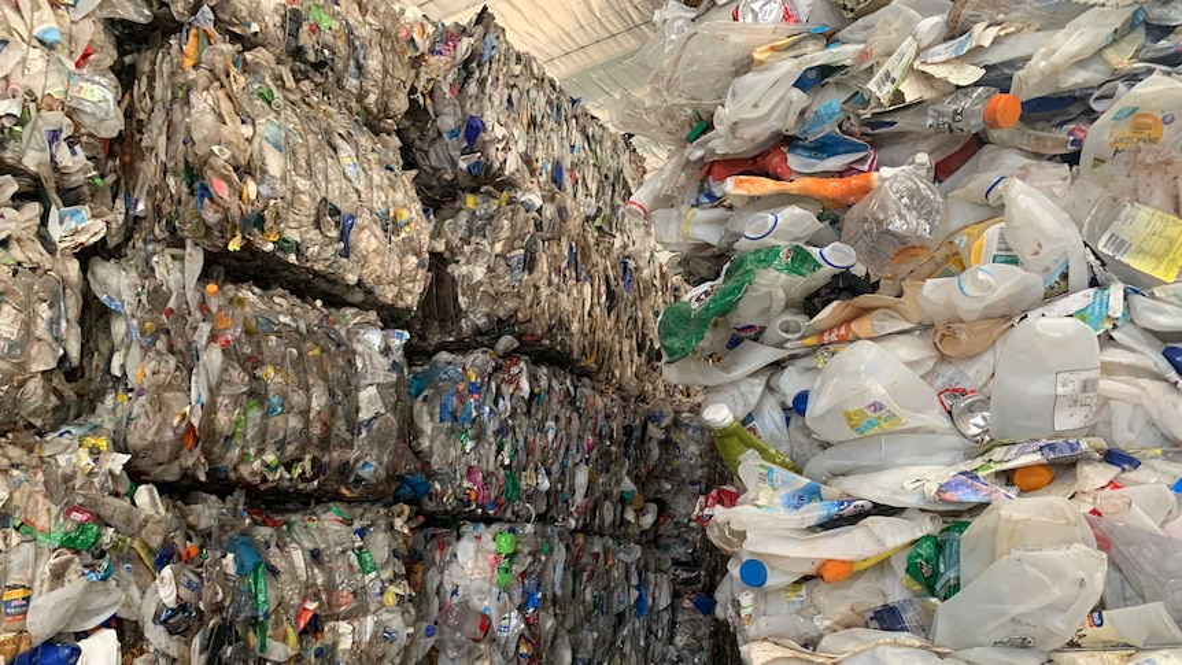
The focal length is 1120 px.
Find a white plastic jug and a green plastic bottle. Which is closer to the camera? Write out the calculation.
White plastic jug: at (1024, 601), depth ≈ 129.0 cm
Green plastic bottle: at (739, 440), depth ≈ 165.6 cm
Comparison: 129.0 < 165.6
Closer: white plastic jug
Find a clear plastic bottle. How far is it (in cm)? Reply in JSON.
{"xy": [952, 114], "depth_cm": 156.9}
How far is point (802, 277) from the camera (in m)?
1.60
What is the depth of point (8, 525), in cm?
118.9
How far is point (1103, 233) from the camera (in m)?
1.47
